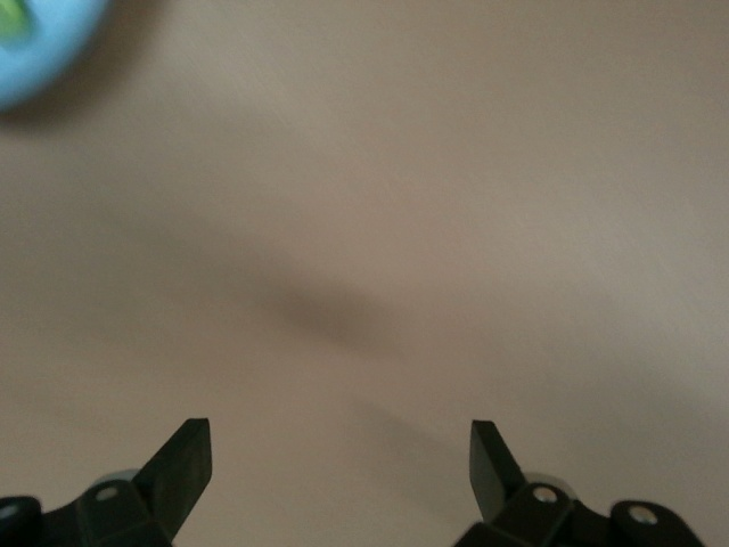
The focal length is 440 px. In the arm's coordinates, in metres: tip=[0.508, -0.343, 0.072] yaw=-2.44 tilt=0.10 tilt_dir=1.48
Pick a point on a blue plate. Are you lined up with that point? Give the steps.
Blue plate: at (43, 33)
Spot straight below the gripper: (359, 368)
Gap right in the picture: about -0.148 m
Gap up in the picture: about 0.172 m
Picture right, in the arm's axes = (cos(yaw), sin(yaw)) = (cos(-2.44), sin(-2.44)) = (-0.764, -0.645)
Picture up, in the arm's axes = (-sin(yaw), cos(yaw)) = (0.645, -0.764)
Move = gap right * picture right + gap up * picture up = -0.148 * (-0.764, -0.645) + 0.172 * (0.645, -0.764) = (0.224, -0.036) m
Target = tip + move = (0.508, -0.343) + (0.224, -0.036) = (0.732, -0.379) m
Length of the move = sqrt(0.224^2 + (-0.036)^2) = 0.227 m
Lined up (within 0.02 m)? 0.227 >= 0.02, so no
